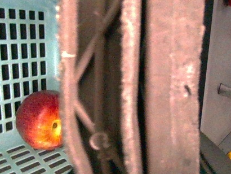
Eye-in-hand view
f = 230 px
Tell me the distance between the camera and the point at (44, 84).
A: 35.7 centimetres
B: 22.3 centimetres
A
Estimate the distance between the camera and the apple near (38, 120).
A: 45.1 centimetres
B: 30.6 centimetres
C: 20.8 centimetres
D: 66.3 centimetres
B
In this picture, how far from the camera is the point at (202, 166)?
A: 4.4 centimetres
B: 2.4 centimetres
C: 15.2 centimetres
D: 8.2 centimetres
D
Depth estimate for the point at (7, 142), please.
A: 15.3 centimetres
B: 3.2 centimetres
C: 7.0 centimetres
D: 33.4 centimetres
D
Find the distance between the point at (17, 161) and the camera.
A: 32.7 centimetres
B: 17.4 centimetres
A
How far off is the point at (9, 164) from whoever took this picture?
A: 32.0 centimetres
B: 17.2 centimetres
A
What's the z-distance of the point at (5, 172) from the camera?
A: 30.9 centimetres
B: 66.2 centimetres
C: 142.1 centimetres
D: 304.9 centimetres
A
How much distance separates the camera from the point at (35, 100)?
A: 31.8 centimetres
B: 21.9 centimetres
A
